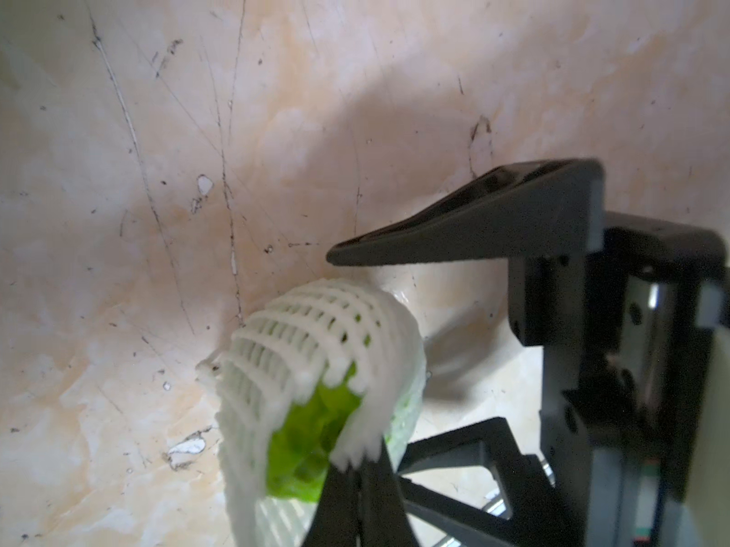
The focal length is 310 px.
(1) Which one is more distant from the lens: the surface at 58,364 or the surface at 10,38? Answer in a sentence.
Solution: Of the surface at 58,364 and the surface at 10,38, the one farther from the camera is the surface at 58,364.
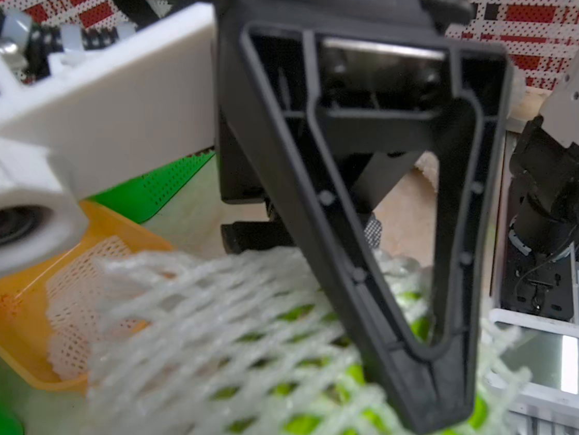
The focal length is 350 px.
(2) Which one is more distant from the lens: the surface at 135,56 or the surface at 549,246? Answer in a sentence.
Solution: Of the surface at 135,56 and the surface at 549,246, the one farther from the camera is the surface at 549,246.
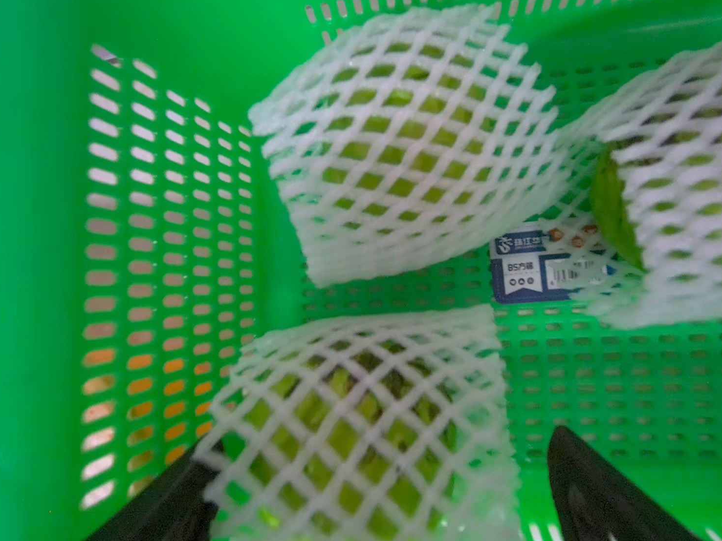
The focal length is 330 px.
(3) Which one is more distant from the lens: the surface at 68,249 or the surface at 499,269? Answer in a sentence.
Solution: Of the surface at 68,249 and the surface at 499,269, the one farther from the camera is the surface at 499,269.
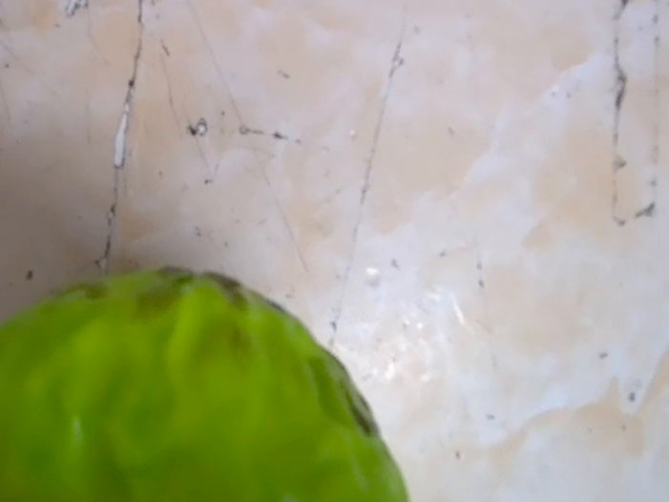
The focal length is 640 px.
(4) Which one is more distant from the lens: the surface at 541,264 or the surface at 52,234? Answer in a sentence.
Solution: Of the surface at 541,264 and the surface at 52,234, the one farther from the camera is the surface at 541,264.
